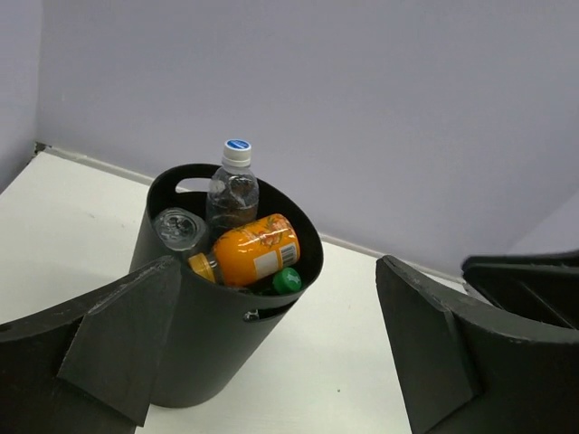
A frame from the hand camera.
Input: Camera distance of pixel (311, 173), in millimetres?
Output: 807
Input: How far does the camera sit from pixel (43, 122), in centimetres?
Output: 68.0
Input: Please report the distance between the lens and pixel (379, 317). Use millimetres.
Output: 758
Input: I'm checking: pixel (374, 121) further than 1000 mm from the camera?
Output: no
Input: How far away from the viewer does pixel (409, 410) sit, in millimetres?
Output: 111
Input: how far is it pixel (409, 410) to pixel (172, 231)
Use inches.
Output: 13.3
